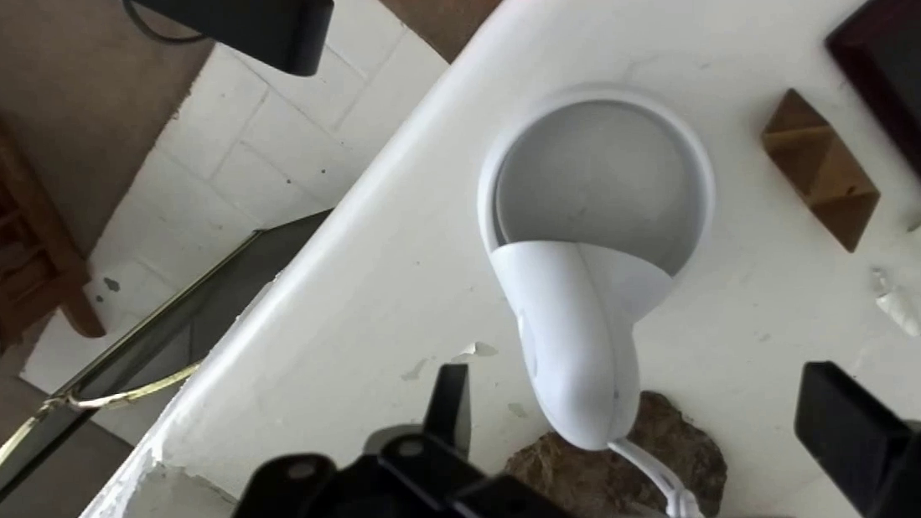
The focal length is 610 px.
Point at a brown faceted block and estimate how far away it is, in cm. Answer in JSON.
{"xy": [819, 172], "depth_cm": 23.1}
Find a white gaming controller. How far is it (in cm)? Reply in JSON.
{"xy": [578, 344], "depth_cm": 17.2}
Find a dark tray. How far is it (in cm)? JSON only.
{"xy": [903, 135], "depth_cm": 23.4}
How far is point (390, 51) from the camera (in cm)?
142.2
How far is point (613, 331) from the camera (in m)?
0.18
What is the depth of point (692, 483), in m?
0.30
